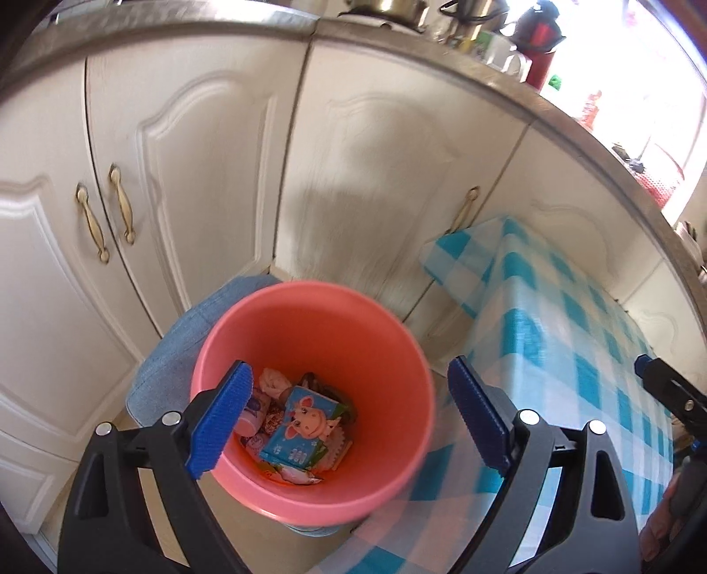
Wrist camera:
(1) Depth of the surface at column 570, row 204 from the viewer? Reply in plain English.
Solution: The camera is separated from the surface at column 570, row 204 by 33.8 cm.
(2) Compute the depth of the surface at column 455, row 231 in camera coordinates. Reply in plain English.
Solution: The distance from the camera to the surface at column 455, row 231 is 47.7 cm.
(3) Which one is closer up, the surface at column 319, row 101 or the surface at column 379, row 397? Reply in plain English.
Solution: Of the surface at column 319, row 101 and the surface at column 379, row 397, nearest the camera position is the surface at column 379, row 397.
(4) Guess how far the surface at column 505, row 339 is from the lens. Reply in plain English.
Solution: The surface at column 505, row 339 sits 20.4 cm from the camera.
